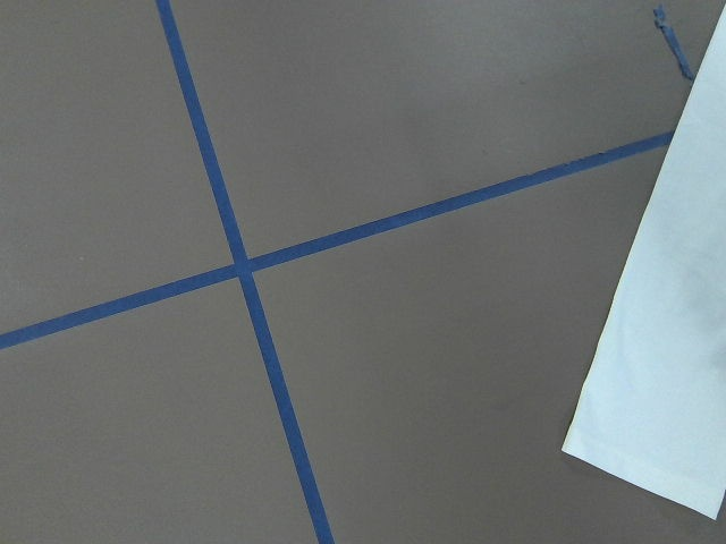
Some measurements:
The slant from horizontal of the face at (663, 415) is 0 deg.
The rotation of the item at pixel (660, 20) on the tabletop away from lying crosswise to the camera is 70 deg.
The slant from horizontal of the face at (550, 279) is 0 deg.
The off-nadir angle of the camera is 11 deg.
